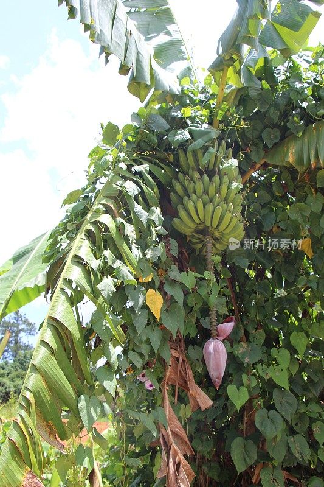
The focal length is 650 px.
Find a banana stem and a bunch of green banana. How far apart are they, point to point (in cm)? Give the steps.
Banana stem: at (211, 270), depth ≈ 310.4 cm
Bunch of green banana: at (208, 200), depth ≈ 306.9 cm
Difference across the image ≈ 33.1 cm
Depth difference = 310.4 − 306.9 = 3.5 cm
Straight-line distance = √(difference across the image² + depth difference²) = √(33.1² + 3.5²) = 33.3 cm
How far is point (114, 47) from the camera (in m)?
3.01
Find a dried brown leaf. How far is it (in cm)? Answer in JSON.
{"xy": [185, 376], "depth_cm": 306.3}
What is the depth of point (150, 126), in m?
3.18
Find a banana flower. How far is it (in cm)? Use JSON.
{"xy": [217, 352], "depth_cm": 294.4}
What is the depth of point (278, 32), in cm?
314.7
